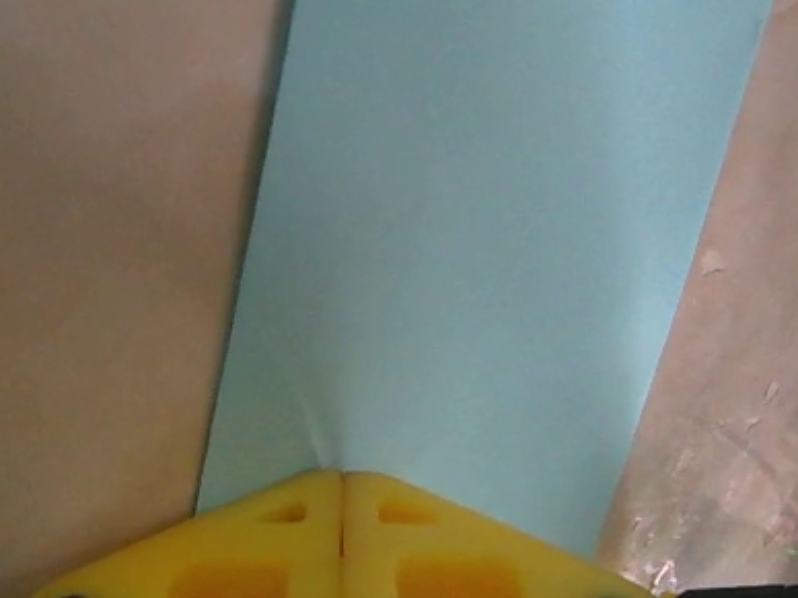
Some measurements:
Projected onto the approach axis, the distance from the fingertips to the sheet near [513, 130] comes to 2.1cm.
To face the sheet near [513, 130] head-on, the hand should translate 2.0cm to the right and 3.9cm up.
